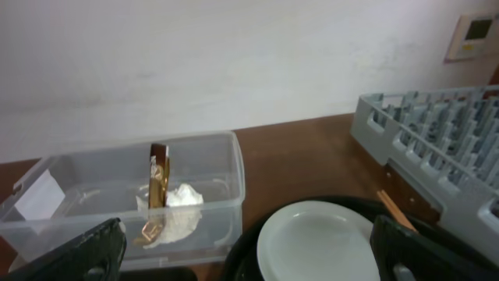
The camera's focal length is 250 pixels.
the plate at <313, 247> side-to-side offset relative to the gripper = Right 9.3 centimeters
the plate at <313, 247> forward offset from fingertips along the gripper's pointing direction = 19.3 centimeters
